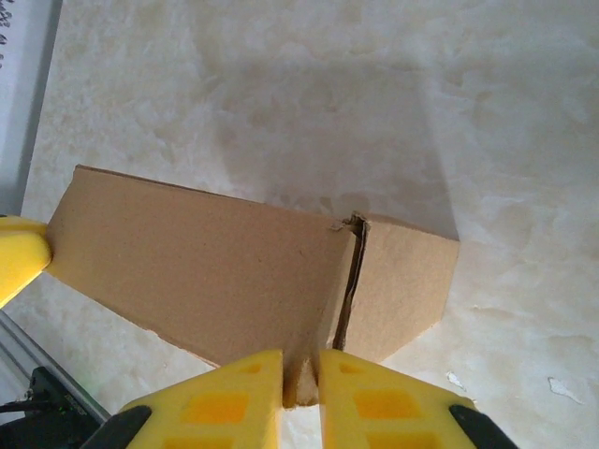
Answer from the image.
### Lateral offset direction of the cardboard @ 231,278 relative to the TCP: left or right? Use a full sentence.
To line up with the cardboard @ 231,278, the gripper must shift left.

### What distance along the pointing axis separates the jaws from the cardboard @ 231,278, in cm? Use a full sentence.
Measured along the approach axis, the fingertips are short of the cardboard @ 231,278 by 2.8 centimetres.

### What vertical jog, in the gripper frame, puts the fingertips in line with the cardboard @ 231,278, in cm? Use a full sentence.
In the tool frame, the up-or-down offset from the tool line to the cardboard @ 231,278 is 0.8 centimetres up.

